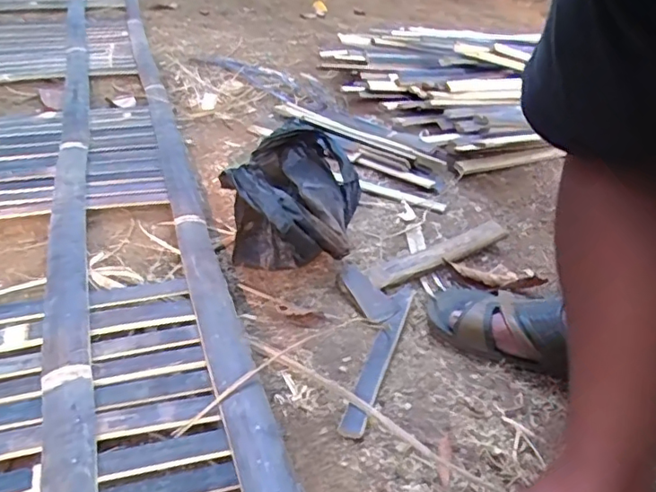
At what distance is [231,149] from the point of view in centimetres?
103.7

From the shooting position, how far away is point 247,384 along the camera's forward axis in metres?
0.528

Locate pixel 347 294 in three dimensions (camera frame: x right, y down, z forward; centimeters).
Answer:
(2.5, 6.2, 73.7)

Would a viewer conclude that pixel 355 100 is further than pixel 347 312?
Yes

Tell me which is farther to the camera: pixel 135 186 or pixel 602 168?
pixel 135 186

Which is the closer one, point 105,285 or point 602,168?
point 602,168

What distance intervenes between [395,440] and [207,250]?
0.319 meters

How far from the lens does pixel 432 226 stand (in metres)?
0.871

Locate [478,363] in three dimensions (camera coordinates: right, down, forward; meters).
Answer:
(0.170, 0.133, 0.661)

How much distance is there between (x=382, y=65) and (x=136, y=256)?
78.3 centimetres

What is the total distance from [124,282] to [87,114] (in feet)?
1.605

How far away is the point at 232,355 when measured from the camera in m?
0.561

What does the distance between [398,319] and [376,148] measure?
403mm

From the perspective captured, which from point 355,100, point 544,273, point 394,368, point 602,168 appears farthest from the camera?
point 355,100

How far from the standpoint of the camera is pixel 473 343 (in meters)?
0.662

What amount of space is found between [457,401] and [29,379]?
43.0 cm

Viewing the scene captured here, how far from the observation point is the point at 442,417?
1.922ft

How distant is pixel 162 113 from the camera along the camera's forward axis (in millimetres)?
1050

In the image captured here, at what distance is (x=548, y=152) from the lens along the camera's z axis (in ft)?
3.444

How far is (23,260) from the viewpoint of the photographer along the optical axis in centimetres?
71.9

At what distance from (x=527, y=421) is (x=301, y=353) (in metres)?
0.241

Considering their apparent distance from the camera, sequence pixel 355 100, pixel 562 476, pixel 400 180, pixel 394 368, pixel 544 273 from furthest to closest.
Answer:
1. pixel 355 100
2. pixel 400 180
3. pixel 544 273
4. pixel 394 368
5. pixel 562 476

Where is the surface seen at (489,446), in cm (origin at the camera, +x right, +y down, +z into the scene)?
(15.4, 19.2, 56.0)
